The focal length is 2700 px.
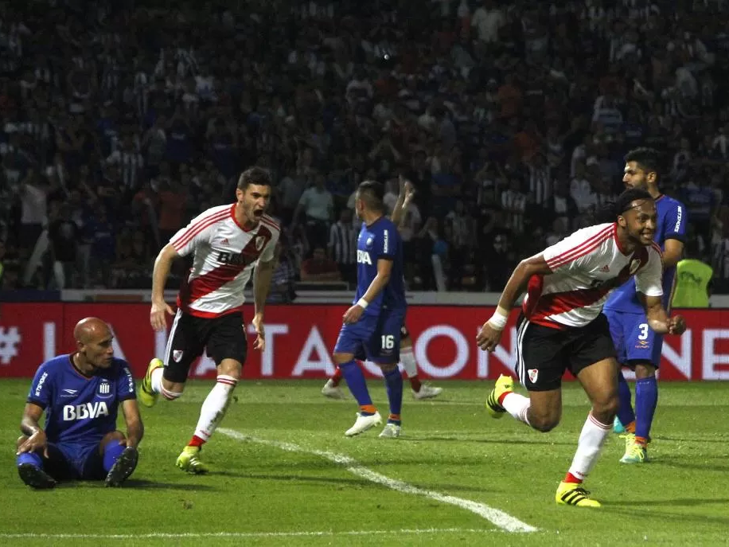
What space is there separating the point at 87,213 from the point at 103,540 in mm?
29862

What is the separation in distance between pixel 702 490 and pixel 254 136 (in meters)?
30.2

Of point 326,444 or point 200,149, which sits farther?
point 200,149

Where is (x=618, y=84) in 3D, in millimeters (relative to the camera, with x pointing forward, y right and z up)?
(52667, 4962, 3696)

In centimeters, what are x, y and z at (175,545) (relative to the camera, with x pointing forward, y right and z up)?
(1406, -98, -141)

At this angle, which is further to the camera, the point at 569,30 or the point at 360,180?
the point at 569,30

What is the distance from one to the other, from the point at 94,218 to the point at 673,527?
29.1 metres

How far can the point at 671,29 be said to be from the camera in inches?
2176

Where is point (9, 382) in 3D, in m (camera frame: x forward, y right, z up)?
(35.99, -4.73, -1.45)

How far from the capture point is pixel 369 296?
24.3 metres

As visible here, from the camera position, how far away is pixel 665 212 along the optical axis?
70.0 feet

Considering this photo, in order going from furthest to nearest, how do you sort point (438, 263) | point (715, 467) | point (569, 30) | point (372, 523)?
point (569, 30), point (438, 263), point (715, 467), point (372, 523)

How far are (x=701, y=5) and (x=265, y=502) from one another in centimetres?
4084

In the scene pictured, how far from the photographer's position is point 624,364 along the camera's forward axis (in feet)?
73.3

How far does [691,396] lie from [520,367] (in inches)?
680

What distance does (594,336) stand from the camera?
1696cm

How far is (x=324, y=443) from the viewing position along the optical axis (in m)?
23.4

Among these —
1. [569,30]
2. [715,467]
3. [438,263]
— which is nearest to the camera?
[715,467]

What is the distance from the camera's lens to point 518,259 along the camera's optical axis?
149 feet

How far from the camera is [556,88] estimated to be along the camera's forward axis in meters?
52.1

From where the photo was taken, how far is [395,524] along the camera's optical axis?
15321mm

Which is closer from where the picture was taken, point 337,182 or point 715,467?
point 715,467

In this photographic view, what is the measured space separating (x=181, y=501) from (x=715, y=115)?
36929mm
